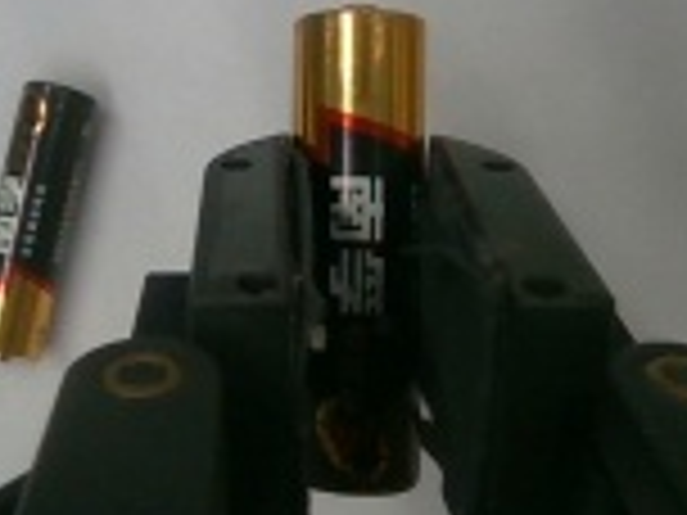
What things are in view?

Two black-and-gold batteries and the dark jaws of a gripper are in view.

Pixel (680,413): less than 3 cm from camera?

No.

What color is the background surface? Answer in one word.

Gray

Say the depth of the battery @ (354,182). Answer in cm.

8.7 cm.

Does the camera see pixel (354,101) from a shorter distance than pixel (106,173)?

Yes.

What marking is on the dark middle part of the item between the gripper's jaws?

Large white characters

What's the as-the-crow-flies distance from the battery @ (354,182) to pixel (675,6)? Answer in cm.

13.1 cm.

